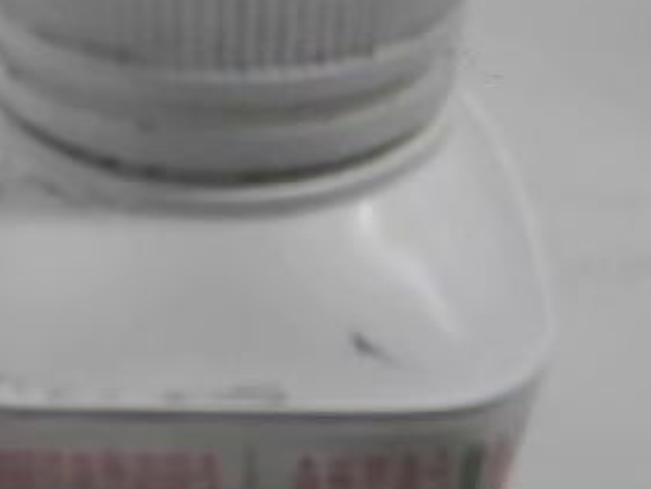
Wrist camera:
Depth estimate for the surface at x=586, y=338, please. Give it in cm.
About 25.3cm from the camera.
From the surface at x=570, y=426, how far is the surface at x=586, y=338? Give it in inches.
roughly 1.2in
